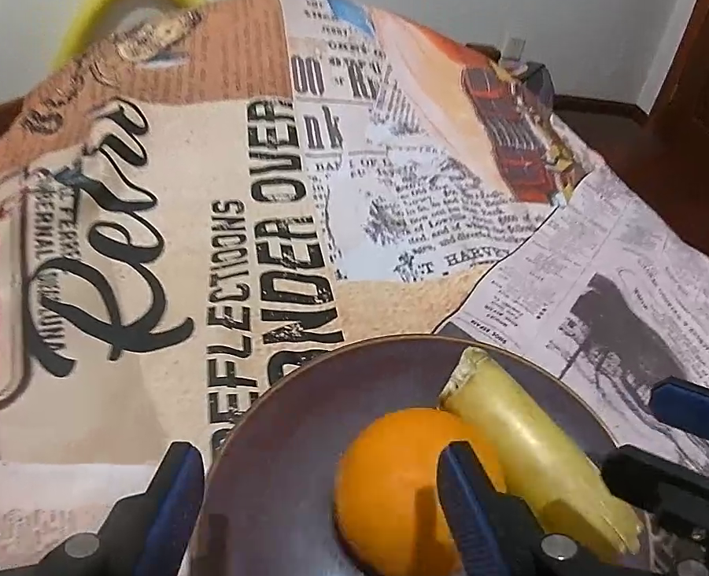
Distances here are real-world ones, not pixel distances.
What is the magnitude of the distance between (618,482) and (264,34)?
19.06 inches

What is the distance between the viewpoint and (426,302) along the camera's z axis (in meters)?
0.271

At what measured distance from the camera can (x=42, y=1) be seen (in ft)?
2.943

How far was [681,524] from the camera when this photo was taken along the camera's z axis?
0.320ft

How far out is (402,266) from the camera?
0.965 ft

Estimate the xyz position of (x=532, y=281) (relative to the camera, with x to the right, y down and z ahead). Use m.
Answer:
(0.108, -0.005, 0.280)

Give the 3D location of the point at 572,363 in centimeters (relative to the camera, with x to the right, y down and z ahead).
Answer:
(11.7, 3.8, 23.8)

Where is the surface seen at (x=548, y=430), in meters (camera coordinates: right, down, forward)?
(0.079, 0.055, 0.177)

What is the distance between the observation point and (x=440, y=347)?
0.714 ft

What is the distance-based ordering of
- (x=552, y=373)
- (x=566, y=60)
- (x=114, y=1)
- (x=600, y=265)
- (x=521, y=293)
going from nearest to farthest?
(x=552, y=373)
(x=521, y=293)
(x=600, y=265)
(x=114, y=1)
(x=566, y=60)

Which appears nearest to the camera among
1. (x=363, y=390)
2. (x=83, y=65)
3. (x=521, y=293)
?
(x=363, y=390)

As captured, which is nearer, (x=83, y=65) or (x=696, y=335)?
(x=696, y=335)

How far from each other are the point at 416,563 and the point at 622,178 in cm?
183.7

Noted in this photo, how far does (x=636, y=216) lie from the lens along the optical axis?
373mm

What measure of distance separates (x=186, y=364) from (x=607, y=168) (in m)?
0.450

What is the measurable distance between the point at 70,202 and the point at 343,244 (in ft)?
0.619

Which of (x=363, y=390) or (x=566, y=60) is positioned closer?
(x=363, y=390)

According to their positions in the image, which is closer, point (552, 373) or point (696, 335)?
point (552, 373)

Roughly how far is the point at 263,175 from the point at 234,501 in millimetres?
255

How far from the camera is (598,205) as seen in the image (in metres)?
0.369

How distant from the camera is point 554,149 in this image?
41.7cm

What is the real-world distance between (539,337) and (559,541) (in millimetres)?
186

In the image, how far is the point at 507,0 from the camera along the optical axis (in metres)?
1.391
